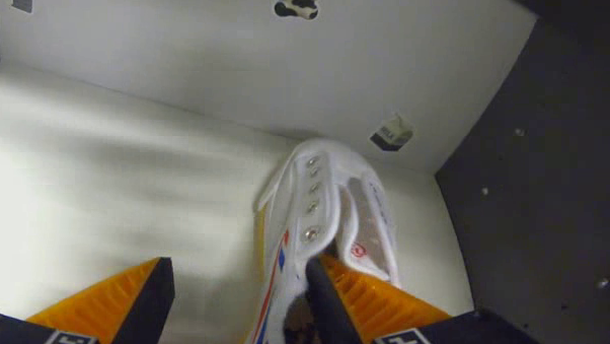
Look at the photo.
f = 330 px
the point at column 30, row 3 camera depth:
17.2 cm.
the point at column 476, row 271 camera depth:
22.9 cm.
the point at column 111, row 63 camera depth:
22.9 cm.
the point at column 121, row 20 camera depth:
20.1 cm.
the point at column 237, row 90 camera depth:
25.8 cm.
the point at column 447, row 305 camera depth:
20.8 cm.
